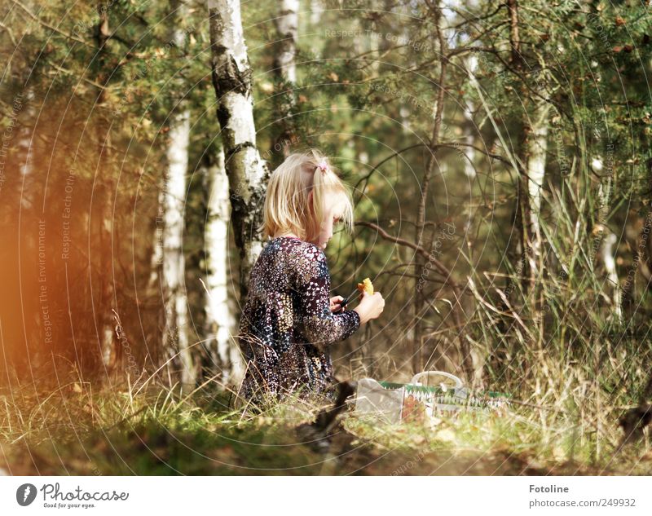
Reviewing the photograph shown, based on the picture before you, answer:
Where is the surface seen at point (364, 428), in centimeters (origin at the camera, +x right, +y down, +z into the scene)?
(18, 78, 356)

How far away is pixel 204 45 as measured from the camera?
16.0ft

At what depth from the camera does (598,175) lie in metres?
4.35

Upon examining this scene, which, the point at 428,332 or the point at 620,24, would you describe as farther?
the point at 428,332

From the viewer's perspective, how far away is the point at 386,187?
27.4 feet

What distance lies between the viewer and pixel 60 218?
428 cm

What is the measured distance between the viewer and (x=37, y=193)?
4176mm

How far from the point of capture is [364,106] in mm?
5375

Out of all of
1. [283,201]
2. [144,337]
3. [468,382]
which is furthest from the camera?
[144,337]

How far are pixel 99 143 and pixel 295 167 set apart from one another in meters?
1.65

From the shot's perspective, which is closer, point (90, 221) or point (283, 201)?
point (283, 201)

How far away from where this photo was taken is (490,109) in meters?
5.00

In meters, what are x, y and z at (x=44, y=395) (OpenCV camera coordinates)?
(-1.37, 0.67, 3.75)

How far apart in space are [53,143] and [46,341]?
1.10 metres

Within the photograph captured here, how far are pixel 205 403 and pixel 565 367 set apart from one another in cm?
180

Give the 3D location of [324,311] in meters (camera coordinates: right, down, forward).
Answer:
(-0.01, 0.23, 3.31)

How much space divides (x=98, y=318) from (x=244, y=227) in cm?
128

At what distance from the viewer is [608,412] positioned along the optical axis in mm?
3709

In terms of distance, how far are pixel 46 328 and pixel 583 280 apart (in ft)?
9.53

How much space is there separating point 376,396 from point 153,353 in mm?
2199

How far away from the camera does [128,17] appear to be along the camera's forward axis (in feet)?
13.8

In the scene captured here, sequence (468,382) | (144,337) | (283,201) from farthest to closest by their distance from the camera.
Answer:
(144,337)
(468,382)
(283,201)

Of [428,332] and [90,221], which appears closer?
[90,221]
